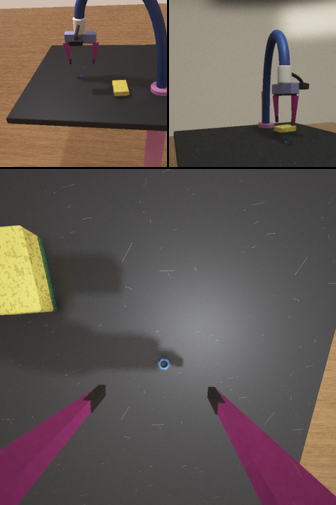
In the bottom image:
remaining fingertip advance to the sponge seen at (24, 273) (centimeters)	3.7
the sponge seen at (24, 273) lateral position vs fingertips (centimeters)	left 15.3
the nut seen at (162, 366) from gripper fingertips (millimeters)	70
